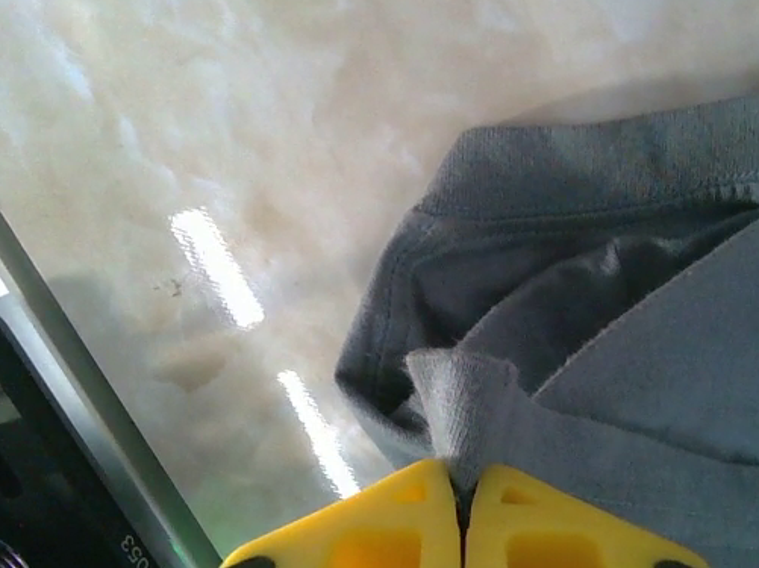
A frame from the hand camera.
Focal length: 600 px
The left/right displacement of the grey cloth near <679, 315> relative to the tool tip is 57 millimetres right.
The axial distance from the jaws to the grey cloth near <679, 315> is 68 millimetres.
